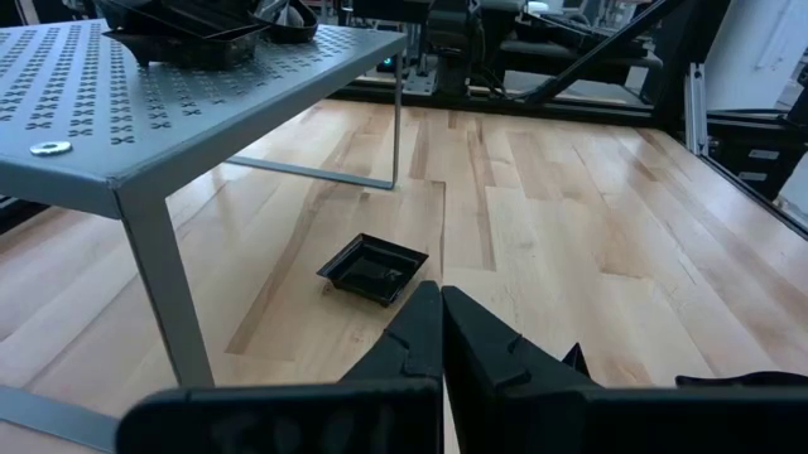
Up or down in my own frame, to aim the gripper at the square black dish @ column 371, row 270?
Down.
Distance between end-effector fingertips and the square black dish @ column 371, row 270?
About 8.4 inches.
